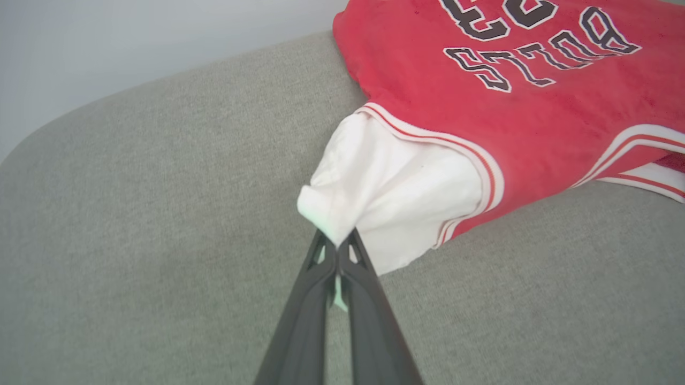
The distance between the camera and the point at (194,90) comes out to 26.8 centimetres.
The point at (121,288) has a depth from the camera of 21.2 centimetres.
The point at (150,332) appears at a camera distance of 19.7 centimetres.
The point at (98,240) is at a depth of 23.1 centimetres.
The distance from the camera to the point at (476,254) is 20.5 centimetres.
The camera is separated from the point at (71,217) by 24.3 centimetres.
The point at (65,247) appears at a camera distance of 23.3 centimetres.
